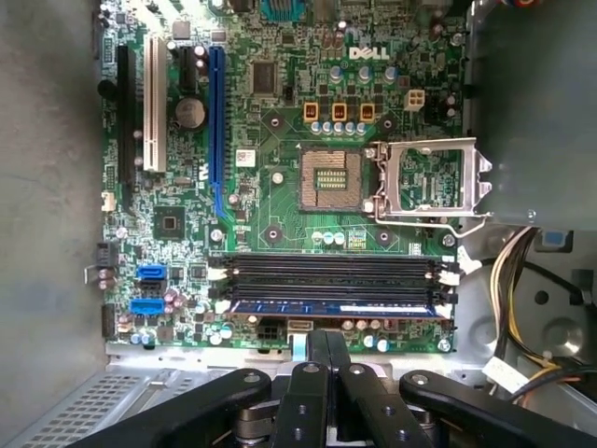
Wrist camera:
**How distant is the glossy green motherboard seen at [281, 196] from the ram seen at [333, 306]? [millimeters] Just the number.**
80

**The square open processor socket seen at [328, 180] width? [millimeters] Just the number.**
40

